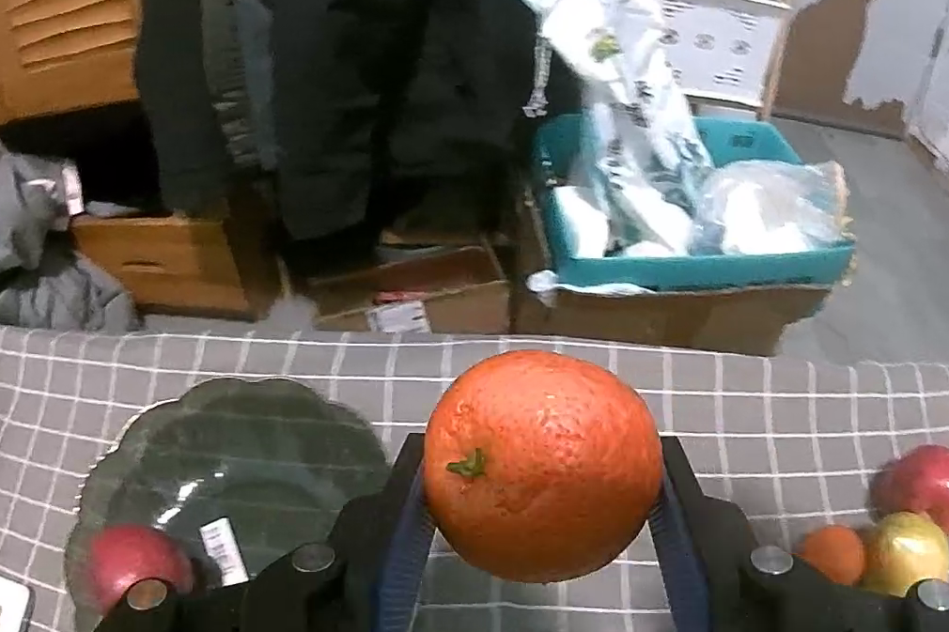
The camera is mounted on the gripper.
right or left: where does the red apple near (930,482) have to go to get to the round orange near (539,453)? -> left
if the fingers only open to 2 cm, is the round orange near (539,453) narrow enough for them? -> no
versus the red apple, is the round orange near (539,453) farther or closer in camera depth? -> closer
